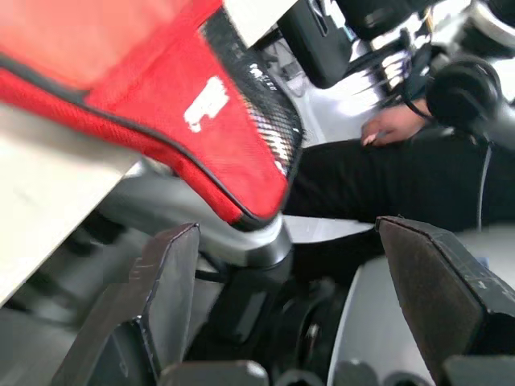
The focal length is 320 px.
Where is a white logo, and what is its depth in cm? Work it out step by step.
Location: (212, 98)
Opposite edges: (196, 97), (217, 113)
Span in pixels = sqrt((217 - 196)**2 + (113 - 97)**2) = 26 px
Physical span ~ 1.5 cm
Distance = focal length * physical span / span in pixels = 320 * 1.5 / 26 = 18.5 cm
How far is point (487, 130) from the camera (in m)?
0.278
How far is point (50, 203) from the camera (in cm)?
12.6
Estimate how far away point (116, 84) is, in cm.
13.5
